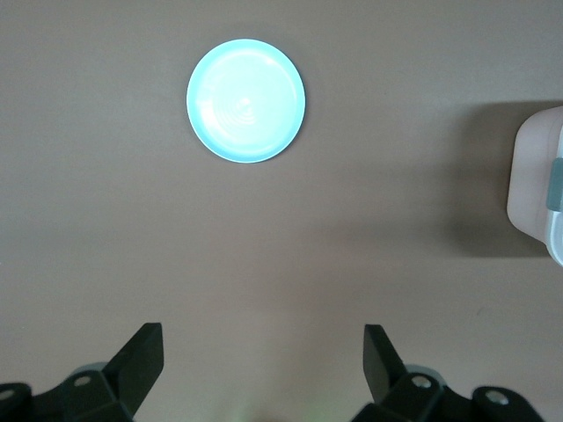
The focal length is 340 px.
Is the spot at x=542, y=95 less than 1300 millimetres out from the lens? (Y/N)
Y
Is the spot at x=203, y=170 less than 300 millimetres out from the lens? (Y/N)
N
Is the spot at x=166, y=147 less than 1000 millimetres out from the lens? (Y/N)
Y
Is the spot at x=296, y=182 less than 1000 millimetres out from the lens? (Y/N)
Y
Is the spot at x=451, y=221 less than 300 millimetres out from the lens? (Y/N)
N
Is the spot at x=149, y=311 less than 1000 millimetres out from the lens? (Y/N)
Y
